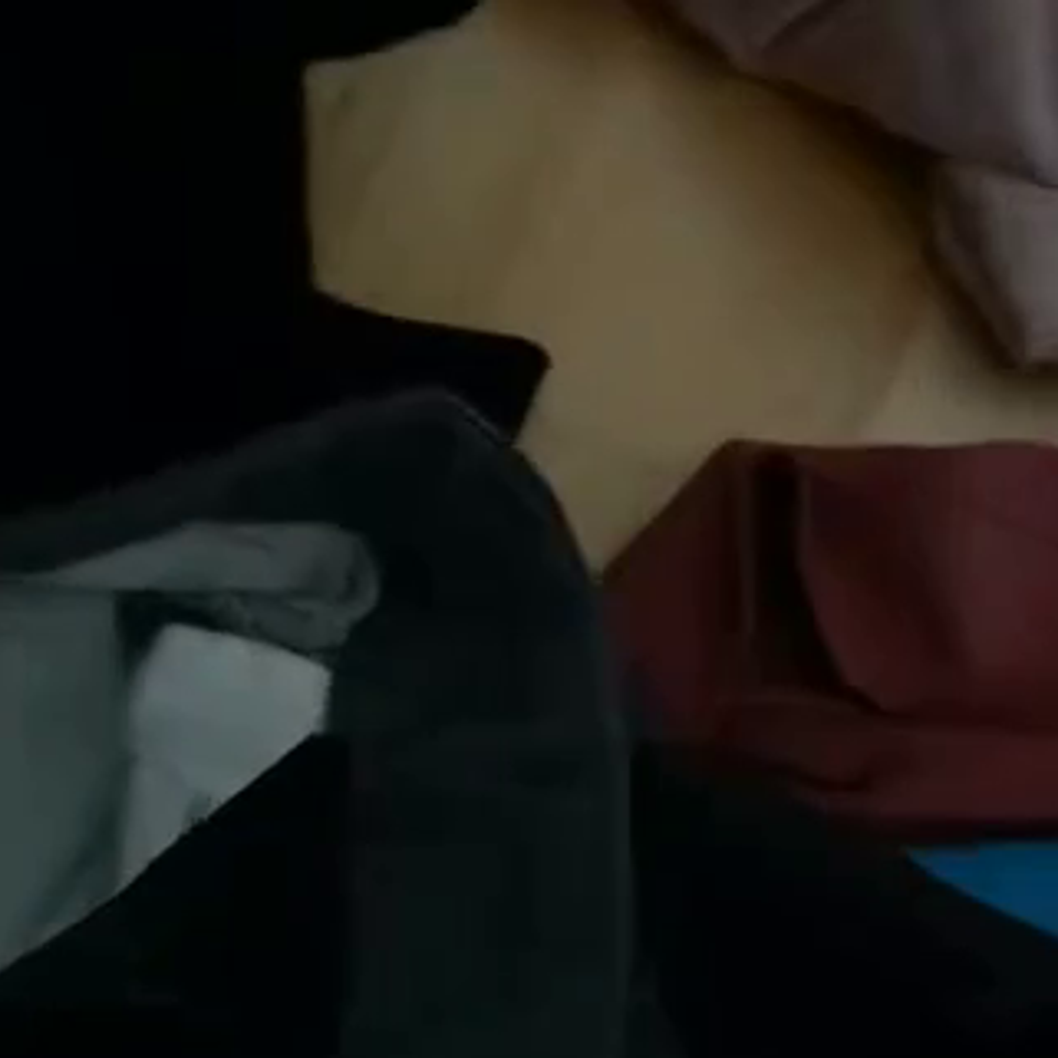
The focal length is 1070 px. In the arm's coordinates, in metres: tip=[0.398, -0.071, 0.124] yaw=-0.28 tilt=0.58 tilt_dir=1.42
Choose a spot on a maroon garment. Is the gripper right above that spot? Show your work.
Maroon garment: at (1026, 641)
Spot straight below the gripper: (499, 803)
Gap right in the picture ≈ 0.089 m
Gap up in the picture ≈ 0.027 m
Picture right, in the arm's axes = (cos(yaw), sin(yaw)) = (cos(-0.28), sin(-0.28)) = (0.961, -0.276)
Picture up, in the arm's axes = (-sin(yaw), cos(yaw)) = (0.276, 0.961)
Move = gap right · picture right + gap up · picture up = 0.089 · (0.961, -0.276) + 0.027 · (0.276, 0.961) = (0.093, 0.001) m
Target = tip + move = (0.398, -0.071) + (0.093, 0.001) = (0.491, -0.070) m
Length of the move = √(0.093² + 0.001²) = 0.093 m
Lined up (within 0.02 m)? 0.093 ≥ 0.02, so no
